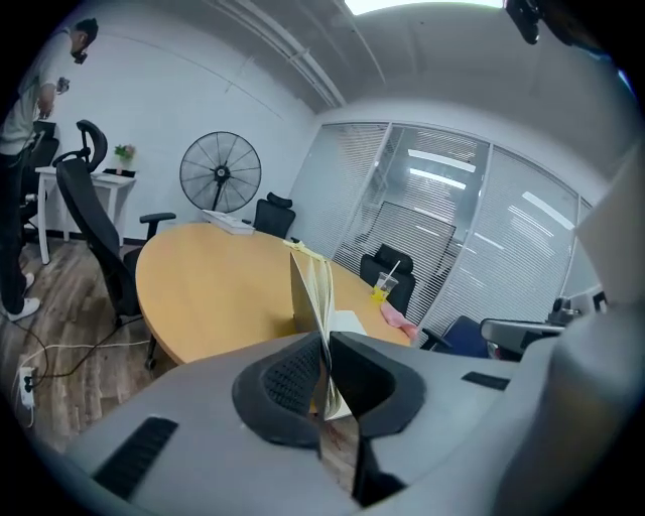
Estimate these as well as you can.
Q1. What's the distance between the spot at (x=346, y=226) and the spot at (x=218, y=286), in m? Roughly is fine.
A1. Best guess: 1.43 metres.

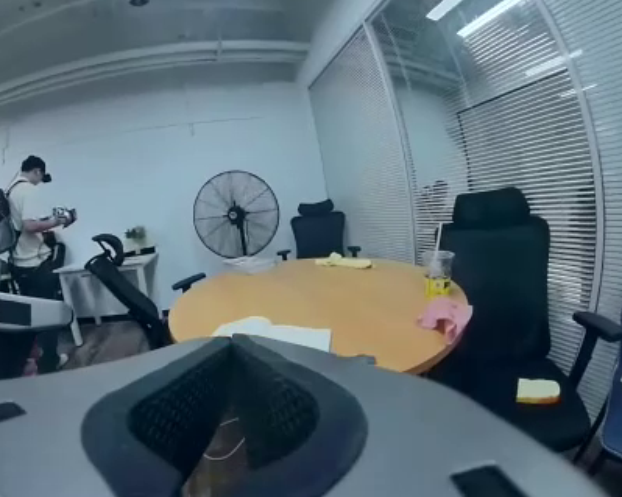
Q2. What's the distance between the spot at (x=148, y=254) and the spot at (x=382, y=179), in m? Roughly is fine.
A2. Best guess: 2.18 metres.

